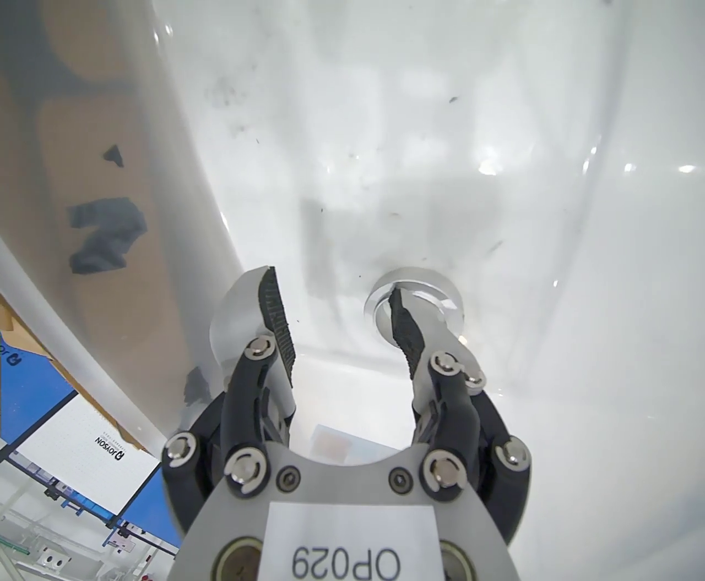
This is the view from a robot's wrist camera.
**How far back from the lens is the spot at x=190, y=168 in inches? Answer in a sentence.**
The photo places the spot at x=190, y=168 at a depth of 5.3in.

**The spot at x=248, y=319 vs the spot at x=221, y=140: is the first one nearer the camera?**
yes

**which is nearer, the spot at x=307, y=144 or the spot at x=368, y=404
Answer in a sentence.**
Looking at the spot at x=307, y=144 and the spot at x=368, y=404, what sits nearer the lens is the spot at x=307, y=144.

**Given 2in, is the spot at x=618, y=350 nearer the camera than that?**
no

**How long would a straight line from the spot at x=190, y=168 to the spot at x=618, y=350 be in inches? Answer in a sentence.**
Measured point to point, the spot at x=190, y=168 and the spot at x=618, y=350 are 9.0in apart.

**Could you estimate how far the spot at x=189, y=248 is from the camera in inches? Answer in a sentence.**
In camera coordinates, the spot at x=189, y=248 has a depth of 5.6in.

